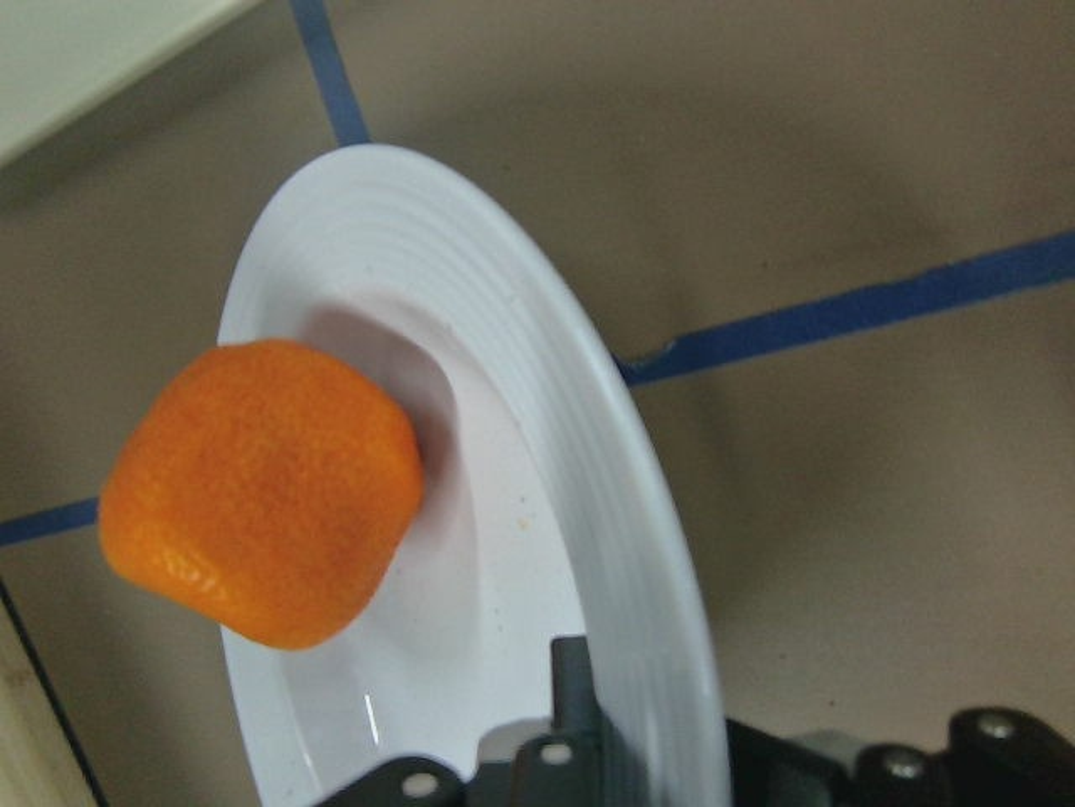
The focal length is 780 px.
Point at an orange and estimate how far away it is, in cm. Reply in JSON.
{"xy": [262, 491], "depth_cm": 17.9}
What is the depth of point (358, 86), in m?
0.207
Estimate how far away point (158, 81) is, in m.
0.227
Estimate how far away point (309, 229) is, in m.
0.185
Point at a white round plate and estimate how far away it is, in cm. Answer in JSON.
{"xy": [378, 261], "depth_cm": 16.7}
